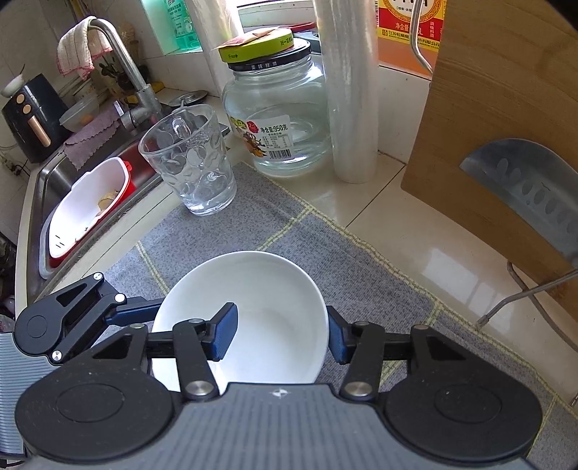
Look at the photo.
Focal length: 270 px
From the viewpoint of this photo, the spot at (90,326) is 0.135 m away.
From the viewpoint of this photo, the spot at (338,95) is 0.199 m away.
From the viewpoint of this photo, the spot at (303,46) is 0.198 m away.
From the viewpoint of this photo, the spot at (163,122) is 0.241 m away.
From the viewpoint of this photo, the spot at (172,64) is 0.503 m away.
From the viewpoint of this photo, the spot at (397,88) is 0.208 m away.
